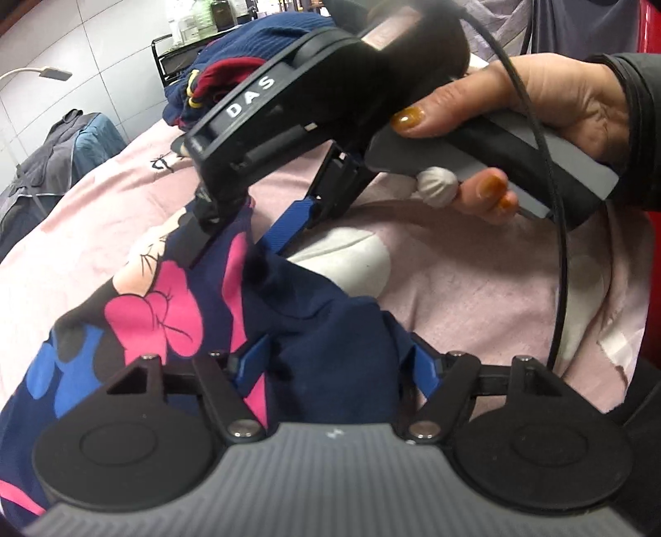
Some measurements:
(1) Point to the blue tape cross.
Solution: Blue tape cross not visible.
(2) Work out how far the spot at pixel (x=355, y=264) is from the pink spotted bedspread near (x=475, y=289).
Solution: 76 millimetres.
